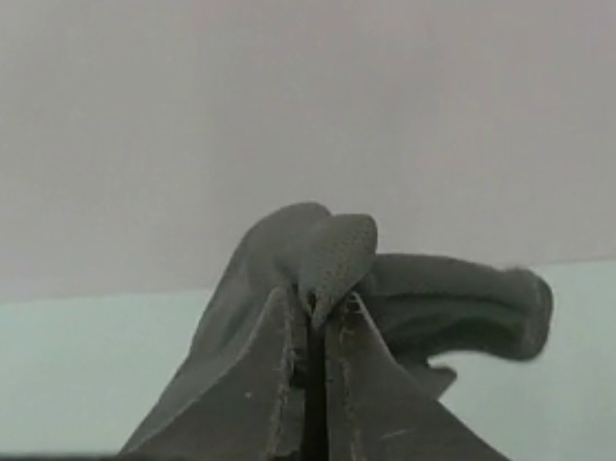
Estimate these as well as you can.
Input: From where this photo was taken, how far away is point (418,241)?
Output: 0.663 m.
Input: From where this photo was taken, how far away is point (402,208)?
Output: 0.628 m.
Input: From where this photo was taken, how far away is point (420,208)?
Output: 0.627 m.
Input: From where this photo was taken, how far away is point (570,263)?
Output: 0.683 m.
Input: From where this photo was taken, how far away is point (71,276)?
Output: 0.716 m.
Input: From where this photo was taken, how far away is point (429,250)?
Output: 0.675 m.
